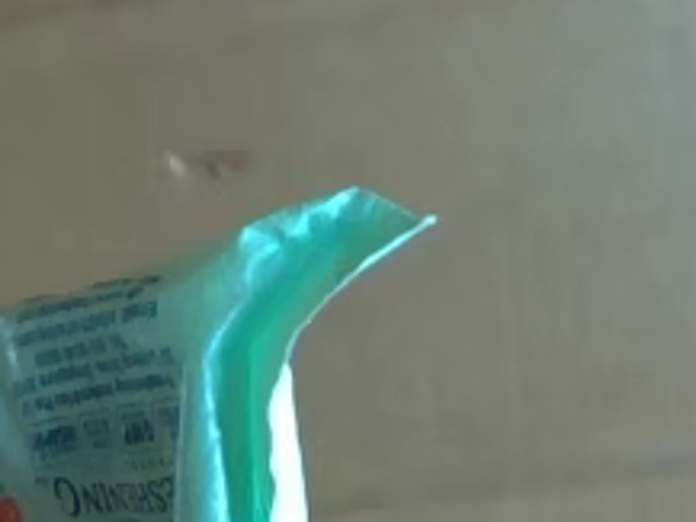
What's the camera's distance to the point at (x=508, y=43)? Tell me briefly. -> It's 0.262 m away.
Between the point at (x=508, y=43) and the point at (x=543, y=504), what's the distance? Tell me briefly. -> Close to 0.121 m.
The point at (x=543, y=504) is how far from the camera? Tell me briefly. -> 0.284 m.
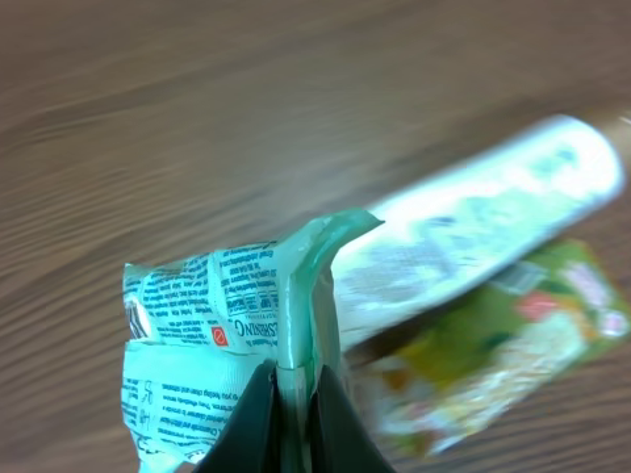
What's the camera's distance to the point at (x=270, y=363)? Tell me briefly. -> It's 0.095 m away.
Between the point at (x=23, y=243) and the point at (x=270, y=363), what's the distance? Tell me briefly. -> Close to 0.262 m.
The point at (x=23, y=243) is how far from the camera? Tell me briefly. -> 0.277 m.
